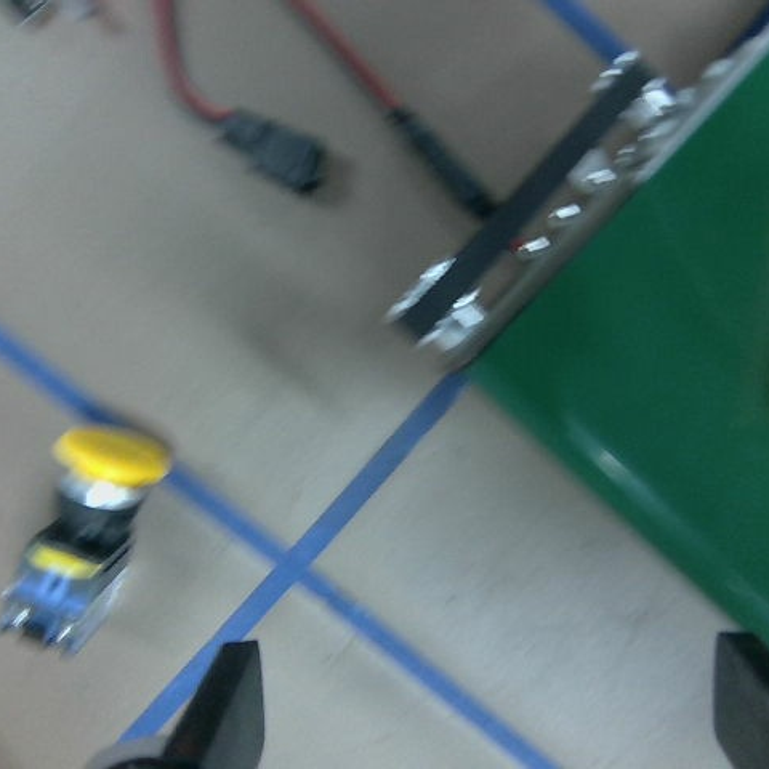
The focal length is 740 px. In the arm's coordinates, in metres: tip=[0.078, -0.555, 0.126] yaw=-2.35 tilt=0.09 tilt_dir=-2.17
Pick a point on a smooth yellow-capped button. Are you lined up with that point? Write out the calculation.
Smooth yellow-capped button: at (122, 457)
Going straight down, the gripper lands at: (427, 501)
Offset right in the image ≈ -0.113 m
Offset up in the image ≈ 0.023 m
Image right, in the arm's axes = (cos(yaw), sin(yaw)) = (cos(-2.35), sin(-2.35)) = (-0.703, -0.711)
Image up, in the arm's axes = (-sin(yaw), cos(yaw)) = (0.711, -0.703)
Move = offset right · image right + offset up · image up = -0.113 · (-0.703, -0.711) + 0.023 · (0.711, -0.703) = (0.096, 0.064) m
Goal = tip + move = (0.078, -0.555) + (0.096, 0.064) = (0.174, -0.491) m
Distance to move = √(0.096² + 0.064²) = 0.115 m
Lined up (within 0.02 m)? 0.115 ≥ 0.02, so no
